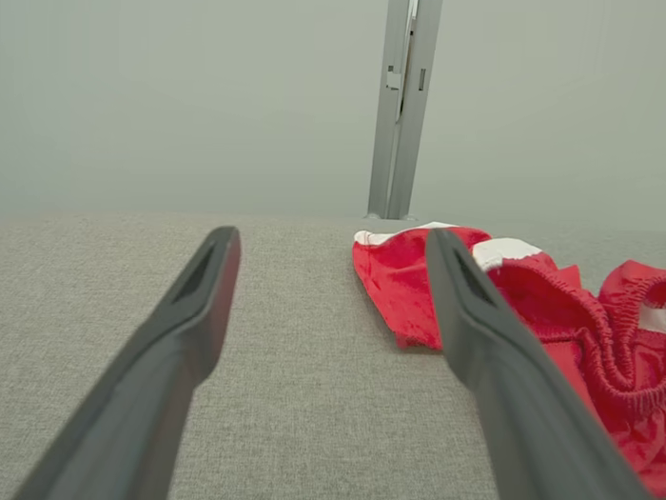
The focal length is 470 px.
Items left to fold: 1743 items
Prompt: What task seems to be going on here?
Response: Probably handling or folding clothing

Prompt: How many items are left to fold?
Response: There are 1743 items left to fold.

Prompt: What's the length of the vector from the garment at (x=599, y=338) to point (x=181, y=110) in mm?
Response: 696 mm.

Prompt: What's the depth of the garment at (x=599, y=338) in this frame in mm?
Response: 266 mm.

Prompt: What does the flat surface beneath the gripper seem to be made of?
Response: It seems to be covered in woven fabric.

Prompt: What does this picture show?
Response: Two dark gripper fingers reach over a grey fabric-like surface with a crumpled red and white garment on the right, in front of a pale wall or panel with a vertical metal strip.

